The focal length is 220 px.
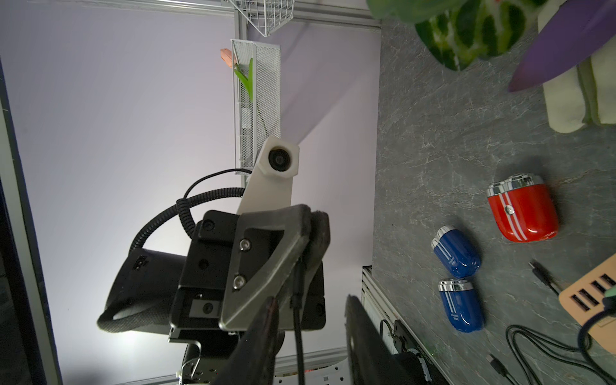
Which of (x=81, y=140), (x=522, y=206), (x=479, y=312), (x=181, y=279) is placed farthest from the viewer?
(x=81, y=140)

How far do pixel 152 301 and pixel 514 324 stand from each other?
1.336 ft

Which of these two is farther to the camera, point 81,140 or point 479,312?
point 81,140

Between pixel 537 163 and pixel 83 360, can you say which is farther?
pixel 83 360

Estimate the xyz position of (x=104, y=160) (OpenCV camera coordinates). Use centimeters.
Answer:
(-55.1, -6.6, 57.7)

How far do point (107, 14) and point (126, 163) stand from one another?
34.1 cm

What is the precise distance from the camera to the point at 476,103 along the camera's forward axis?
1.058 feet

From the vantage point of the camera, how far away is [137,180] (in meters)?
0.597

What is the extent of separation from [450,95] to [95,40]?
2.679 ft

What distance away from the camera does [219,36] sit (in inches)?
22.55

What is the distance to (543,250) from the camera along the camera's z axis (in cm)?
24.5

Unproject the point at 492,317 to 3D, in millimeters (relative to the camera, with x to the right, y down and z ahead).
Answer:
(261, 173, 306)

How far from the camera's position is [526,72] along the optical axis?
0.240 m

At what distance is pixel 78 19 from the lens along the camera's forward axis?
0.525m

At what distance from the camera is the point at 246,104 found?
0.577 metres

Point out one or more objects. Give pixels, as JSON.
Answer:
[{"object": "cable", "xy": [297, 320]}]

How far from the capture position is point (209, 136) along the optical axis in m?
0.606

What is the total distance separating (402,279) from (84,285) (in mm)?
877
